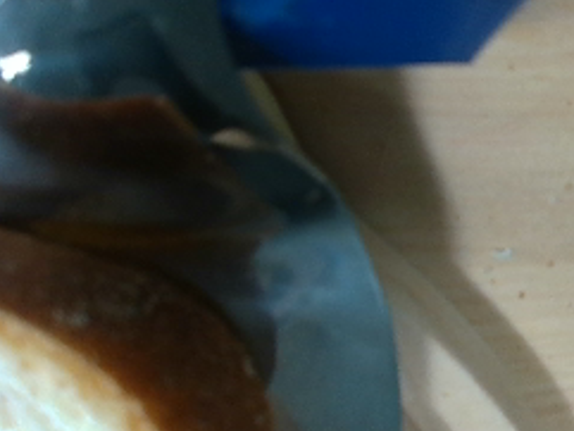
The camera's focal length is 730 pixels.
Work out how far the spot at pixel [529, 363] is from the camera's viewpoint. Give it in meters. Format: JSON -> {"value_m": 0.101}
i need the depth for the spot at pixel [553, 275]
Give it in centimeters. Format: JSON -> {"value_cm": 9.4}
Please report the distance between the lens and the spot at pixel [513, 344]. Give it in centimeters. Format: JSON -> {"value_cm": 10.0}
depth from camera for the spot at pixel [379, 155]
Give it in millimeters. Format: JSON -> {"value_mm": 89}
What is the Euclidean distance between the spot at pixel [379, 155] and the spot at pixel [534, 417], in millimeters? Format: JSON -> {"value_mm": 44}
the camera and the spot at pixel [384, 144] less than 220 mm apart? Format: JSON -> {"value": true}
